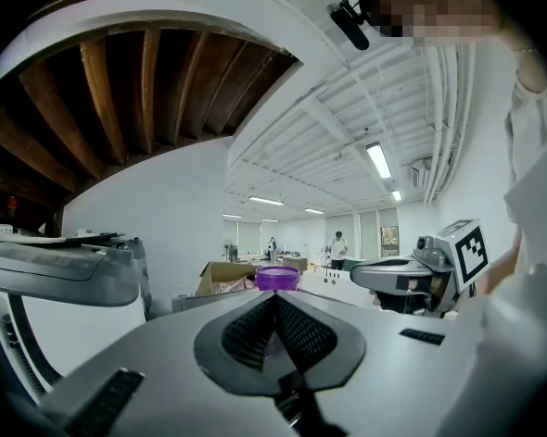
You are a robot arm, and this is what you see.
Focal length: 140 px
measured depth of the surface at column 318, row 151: 2.26 metres
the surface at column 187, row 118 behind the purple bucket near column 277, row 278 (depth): 0.63 metres
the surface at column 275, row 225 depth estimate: 5.89 metres
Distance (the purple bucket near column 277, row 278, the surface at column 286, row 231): 5.42 metres
